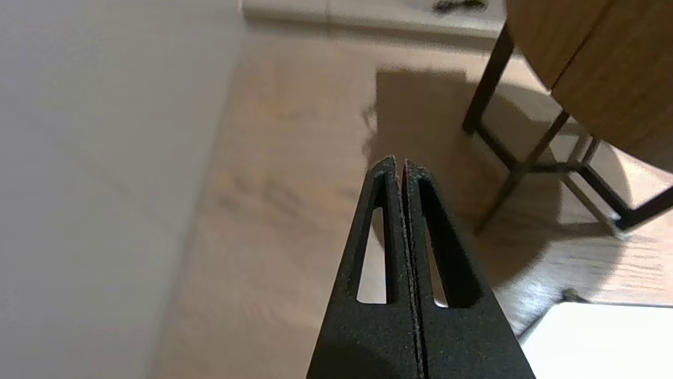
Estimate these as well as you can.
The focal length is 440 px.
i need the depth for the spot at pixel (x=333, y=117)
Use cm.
About 94.9 cm.
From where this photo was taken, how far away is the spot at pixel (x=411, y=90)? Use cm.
That's 97.6 cm.
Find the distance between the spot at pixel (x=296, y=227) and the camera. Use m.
It's 0.850 m away.
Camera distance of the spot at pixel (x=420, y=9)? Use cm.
Roughly 100.4 cm.
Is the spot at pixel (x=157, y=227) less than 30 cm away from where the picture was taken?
nope
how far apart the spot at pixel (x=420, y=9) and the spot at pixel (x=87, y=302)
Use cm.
~87.7 cm
